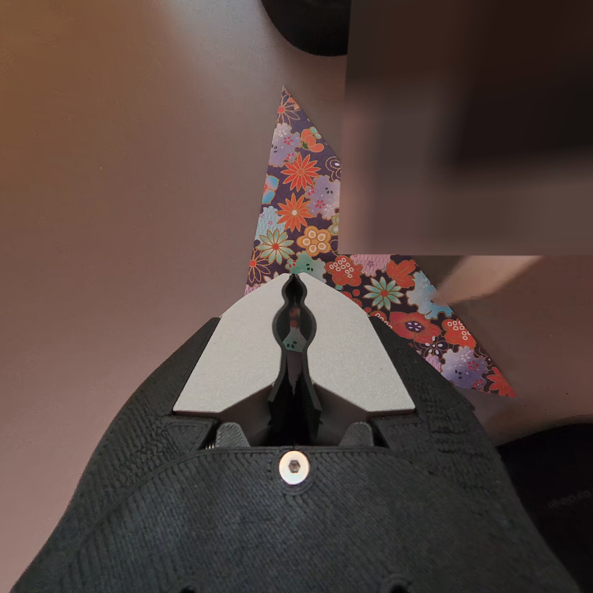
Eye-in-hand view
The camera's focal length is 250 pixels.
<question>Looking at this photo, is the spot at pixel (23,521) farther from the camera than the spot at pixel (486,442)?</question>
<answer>Yes</answer>
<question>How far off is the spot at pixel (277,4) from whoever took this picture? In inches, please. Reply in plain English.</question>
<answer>The z-distance from the camera to the spot at pixel (277,4) is 5.4 inches.</answer>
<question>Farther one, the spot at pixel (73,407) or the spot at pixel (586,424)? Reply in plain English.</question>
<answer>Comparing the spot at pixel (586,424) and the spot at pixel (73,407), the more distant object is the spot at pixel (73,407).</answer>
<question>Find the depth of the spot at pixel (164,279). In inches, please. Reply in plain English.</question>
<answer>In camera coordinates, the spot at pixel (164,279) has a depth of 6.0 inches.</answer>
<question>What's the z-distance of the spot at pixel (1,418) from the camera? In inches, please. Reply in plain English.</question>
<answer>As far as I can tell, the spot at pixel (1,418) is 6.1 inches from the camera.</answer>
